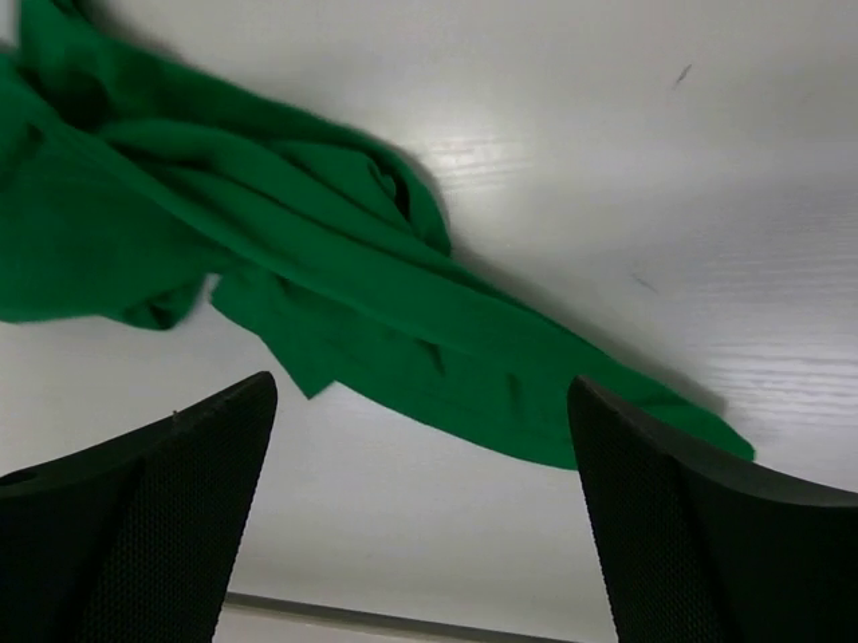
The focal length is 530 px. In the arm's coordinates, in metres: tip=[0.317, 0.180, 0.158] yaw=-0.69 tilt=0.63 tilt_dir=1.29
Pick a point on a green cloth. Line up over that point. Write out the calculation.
Green cloth: at (153, 177)
Spot straight below the gripper: (505, 277)
Error right in the image: about -0.178 m
Error up in the image: about 0.052 m
Image right, in the arm's axes = (cos(yaw), sin(yaw)) = (cos(-0.69), sin(-0.69)) = (0.771, -0.637)
Image up, in the arm's axes = (-sin(yaw), cos(yaw)) = (0.637, 0.771)
Move = error right * image right + error up * image up = -0.178 * (0.771, -0.637) + 0.052 * (0.637, 0.771) = (-0.104, 0.153) m
Target = tip + move = (0.317, 0.180) + (-0.104, 0.153) = (0.213, 0.333) m
Distance to move = sqrt((-0.104)^2 + 0.153^2) = 0.185 m
Already lined up (within 0.02 m)? 0.185 >= 0.02, so no
